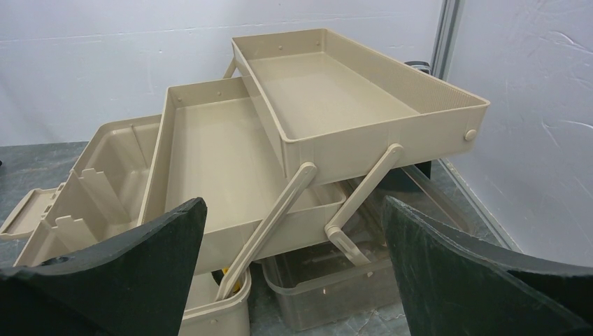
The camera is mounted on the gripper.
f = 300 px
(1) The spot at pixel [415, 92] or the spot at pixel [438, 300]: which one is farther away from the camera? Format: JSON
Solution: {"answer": "spot at pixel [415, 92]"}
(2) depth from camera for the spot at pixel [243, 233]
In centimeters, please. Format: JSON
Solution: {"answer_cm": 23.6}
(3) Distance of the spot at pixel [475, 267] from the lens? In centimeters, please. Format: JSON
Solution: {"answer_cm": 7.2}
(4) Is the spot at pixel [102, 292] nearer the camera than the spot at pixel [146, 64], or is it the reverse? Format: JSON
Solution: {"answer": "spot at pixel [102, 292]"}
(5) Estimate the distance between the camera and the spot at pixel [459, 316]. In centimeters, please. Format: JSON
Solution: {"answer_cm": 7.9}
